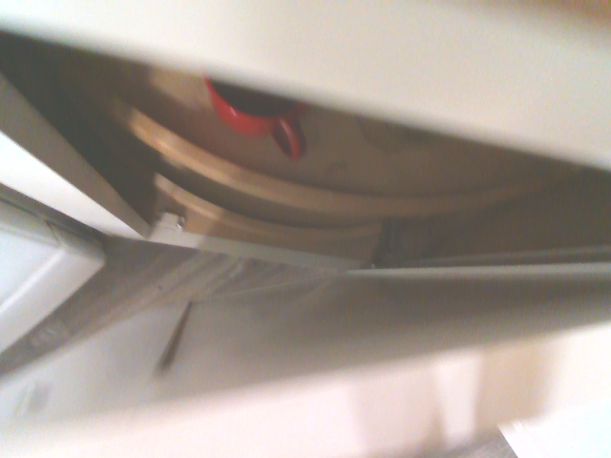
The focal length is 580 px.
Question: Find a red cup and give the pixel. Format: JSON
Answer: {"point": [250, 103]}

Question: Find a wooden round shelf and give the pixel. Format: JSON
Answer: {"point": [287, 195]}

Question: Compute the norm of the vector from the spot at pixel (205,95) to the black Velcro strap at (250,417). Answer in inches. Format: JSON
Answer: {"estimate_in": null}

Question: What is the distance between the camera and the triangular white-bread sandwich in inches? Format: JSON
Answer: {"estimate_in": null}

